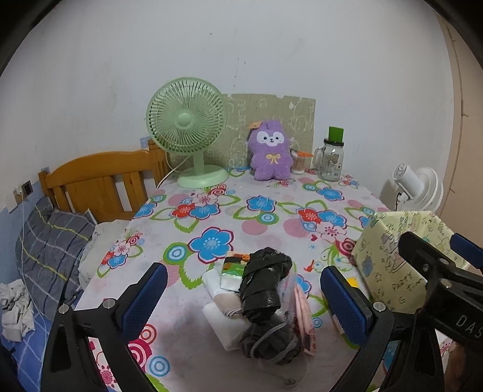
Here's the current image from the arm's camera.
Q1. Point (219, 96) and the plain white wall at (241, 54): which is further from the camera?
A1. The plain white wall at (241, 54) is further.

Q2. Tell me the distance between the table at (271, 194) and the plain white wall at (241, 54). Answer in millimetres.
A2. 519 millimetres

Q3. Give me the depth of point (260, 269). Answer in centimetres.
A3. Close to 18.6 centimetres.

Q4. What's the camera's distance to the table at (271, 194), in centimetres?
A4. Estimated at 51.8 centimetres.

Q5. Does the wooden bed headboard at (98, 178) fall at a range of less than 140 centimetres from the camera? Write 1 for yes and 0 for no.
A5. 1

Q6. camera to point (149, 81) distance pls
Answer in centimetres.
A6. Close to 55.9 centimetres.

